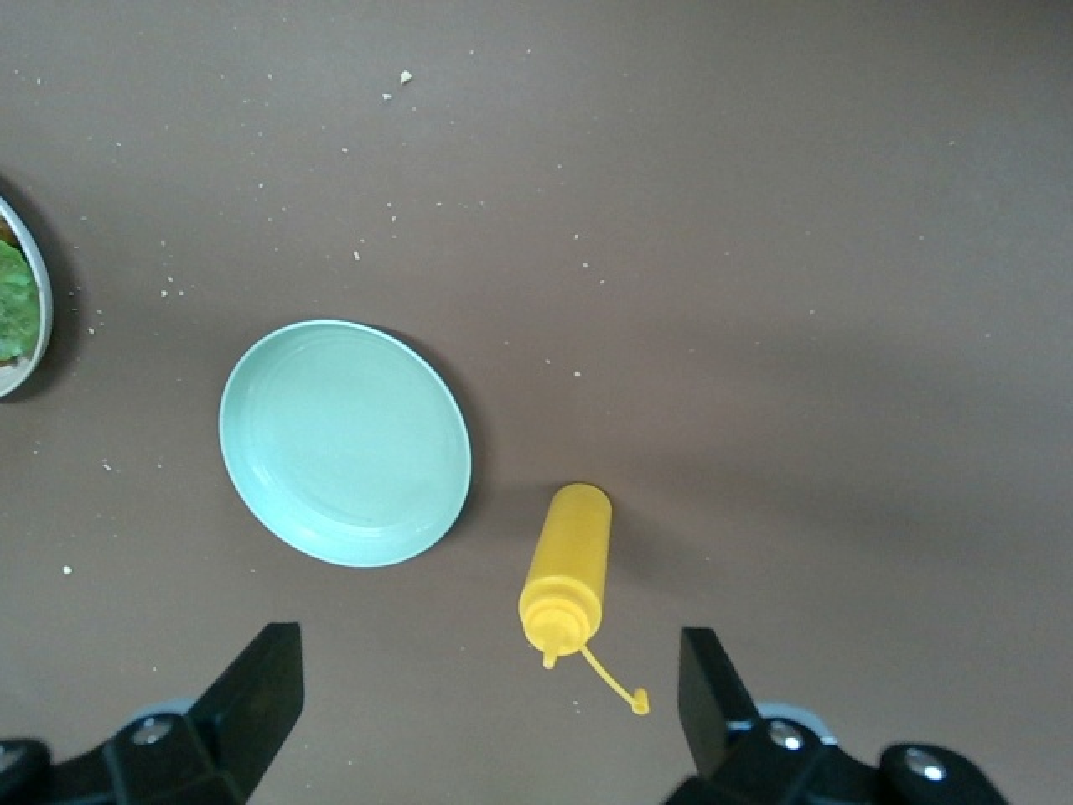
1. In a left-to-right scan of the image, is the mint-green plate near <344, 443> met after or before the midpoint?
before
2. If the picture loses rows of pixels from its top, does the yellow squeeze bottle near <560, 604> outlast the crinkled green lettuce leaf near <20, 311>?
yes
3. If y counts upward from the bottom of the image, does max(y of the crinkled green lettuce leaf near <20, 311>, y of the yellow squeeze bottle near <560, 604>) equal the y of the crinkled green lettuce leaf near <20, 311>?
yes
4. Scanning the image like a line of Arabic text, which would you come to first, the crinkled green lettuce leaf near <20, 311> or the yellow squeeze bottle near <560, 604>?
the yellow squeeze bottle
